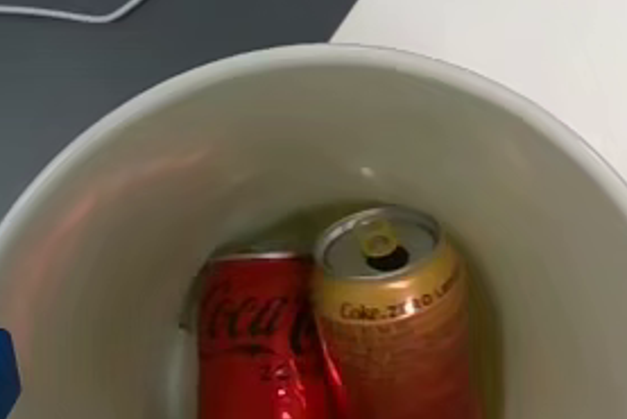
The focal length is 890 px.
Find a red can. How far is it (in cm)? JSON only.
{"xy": [265, 417], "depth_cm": 38.2}
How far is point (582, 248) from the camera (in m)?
0.287
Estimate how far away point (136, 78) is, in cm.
129.6
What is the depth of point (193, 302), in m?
0.432
